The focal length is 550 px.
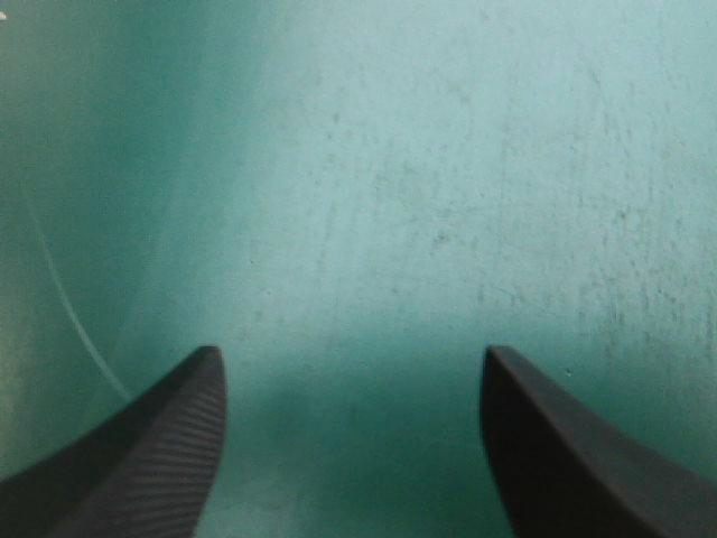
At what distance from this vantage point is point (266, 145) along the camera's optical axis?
0.271 metres

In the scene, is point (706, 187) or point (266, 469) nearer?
point (266, 469)

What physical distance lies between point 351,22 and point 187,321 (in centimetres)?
18.1

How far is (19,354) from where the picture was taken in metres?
0.218

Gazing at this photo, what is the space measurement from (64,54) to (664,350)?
1.142 feet

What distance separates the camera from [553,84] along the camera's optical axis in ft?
1.120

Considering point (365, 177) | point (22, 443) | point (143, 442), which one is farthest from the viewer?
point (365, 177)

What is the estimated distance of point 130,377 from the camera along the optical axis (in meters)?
0.228

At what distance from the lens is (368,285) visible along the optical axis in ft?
0.890

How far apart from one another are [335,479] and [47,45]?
0.757 ft

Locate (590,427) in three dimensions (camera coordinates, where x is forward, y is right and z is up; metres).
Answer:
(0.085, 0.036, -0.028)

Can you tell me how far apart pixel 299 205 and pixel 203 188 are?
4.6 centimetres

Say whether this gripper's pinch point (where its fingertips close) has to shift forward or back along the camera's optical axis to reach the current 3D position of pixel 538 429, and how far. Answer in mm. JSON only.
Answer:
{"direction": "back", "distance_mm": 30}

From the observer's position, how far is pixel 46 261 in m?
0.228

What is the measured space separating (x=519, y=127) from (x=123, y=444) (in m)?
0.294

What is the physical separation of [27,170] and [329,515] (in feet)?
0.636

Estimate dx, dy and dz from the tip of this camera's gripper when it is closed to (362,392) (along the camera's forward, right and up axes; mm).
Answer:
(138, 2, -39)

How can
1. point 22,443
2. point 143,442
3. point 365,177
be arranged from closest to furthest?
point 143,442 → point 22,443 → point 365,177

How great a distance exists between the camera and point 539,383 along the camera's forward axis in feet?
0.324

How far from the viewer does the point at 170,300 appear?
24.0 cm

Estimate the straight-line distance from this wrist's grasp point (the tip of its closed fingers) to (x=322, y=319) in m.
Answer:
0.141

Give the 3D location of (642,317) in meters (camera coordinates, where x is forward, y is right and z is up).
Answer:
(0.322, 0.166, -0.044)

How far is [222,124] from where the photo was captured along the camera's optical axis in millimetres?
266

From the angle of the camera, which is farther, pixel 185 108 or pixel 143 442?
pixel 185 108

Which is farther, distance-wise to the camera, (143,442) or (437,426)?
(437,426)

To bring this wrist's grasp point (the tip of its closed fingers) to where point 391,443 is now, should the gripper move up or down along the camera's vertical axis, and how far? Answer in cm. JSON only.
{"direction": "down", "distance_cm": 6.2}

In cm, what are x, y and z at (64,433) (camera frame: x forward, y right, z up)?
(21.6, -11.2, -7.4)
